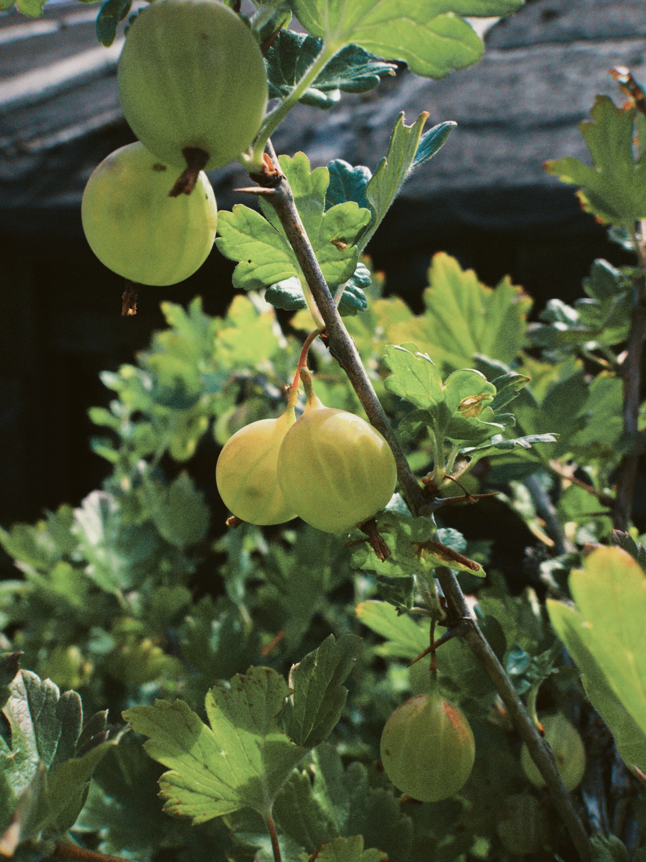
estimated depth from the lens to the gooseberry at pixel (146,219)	118mm.
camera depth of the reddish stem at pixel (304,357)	131mm.
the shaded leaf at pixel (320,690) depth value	137mm.
